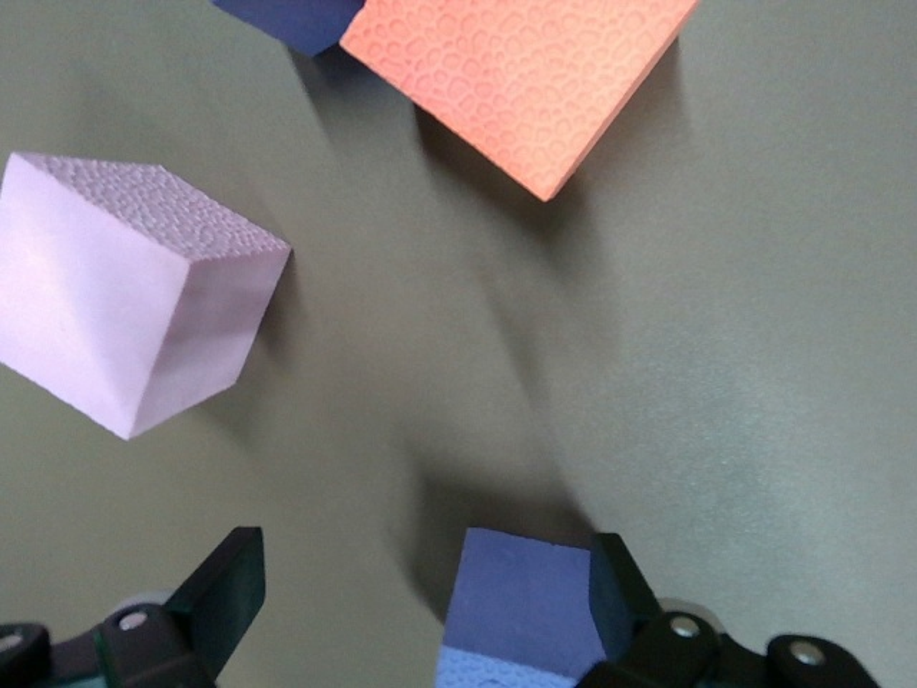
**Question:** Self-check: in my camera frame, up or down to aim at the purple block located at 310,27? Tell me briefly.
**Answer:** Up, in its own frame.

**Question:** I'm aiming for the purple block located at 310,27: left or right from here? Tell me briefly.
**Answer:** Going by the photo, left.

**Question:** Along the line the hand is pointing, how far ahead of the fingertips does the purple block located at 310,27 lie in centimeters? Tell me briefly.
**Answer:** Looks like 1.3 centimeters.

